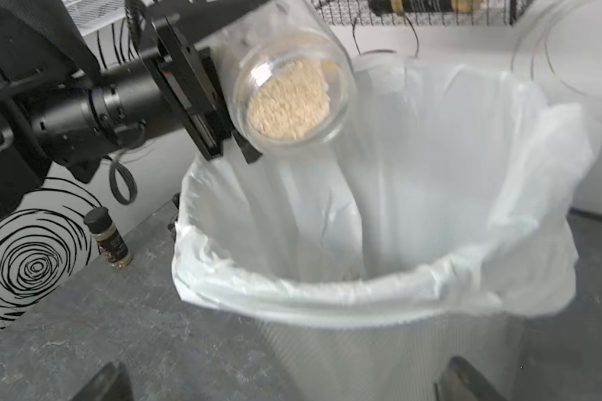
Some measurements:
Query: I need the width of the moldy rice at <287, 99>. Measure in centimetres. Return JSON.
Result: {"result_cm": 5.4}
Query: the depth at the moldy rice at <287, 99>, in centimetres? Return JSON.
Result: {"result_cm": 25.0}
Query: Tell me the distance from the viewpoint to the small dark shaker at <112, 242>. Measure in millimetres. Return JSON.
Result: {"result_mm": 685}
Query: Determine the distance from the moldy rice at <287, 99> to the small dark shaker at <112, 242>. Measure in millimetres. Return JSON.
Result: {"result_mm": 558}
